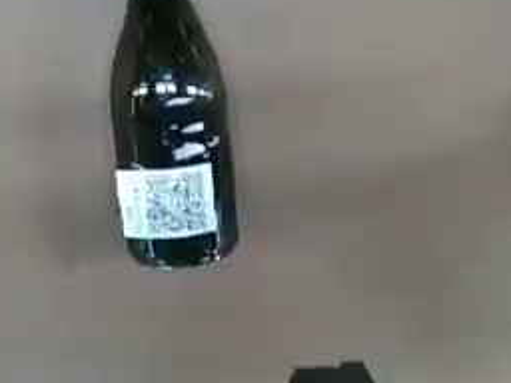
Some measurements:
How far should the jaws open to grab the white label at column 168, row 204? 0.066 meters
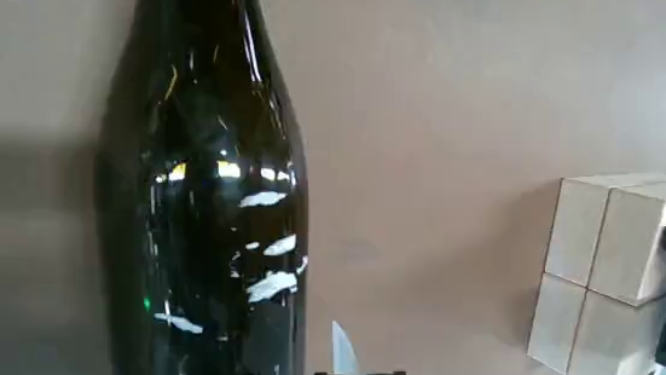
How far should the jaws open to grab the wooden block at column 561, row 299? 0.044 meters
